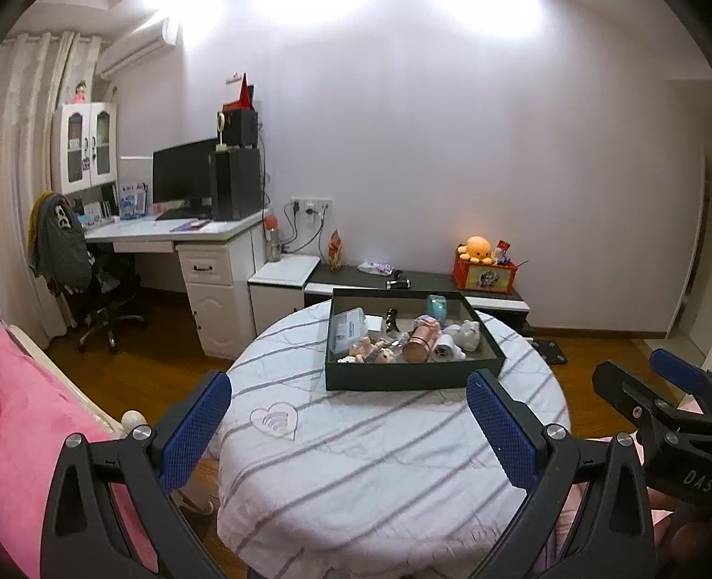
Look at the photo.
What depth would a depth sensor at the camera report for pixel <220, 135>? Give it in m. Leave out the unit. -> 1.155
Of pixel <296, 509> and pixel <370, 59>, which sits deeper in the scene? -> pixel <370, 59>
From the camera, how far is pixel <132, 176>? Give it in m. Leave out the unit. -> 1.582
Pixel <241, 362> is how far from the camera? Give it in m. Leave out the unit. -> 0.438
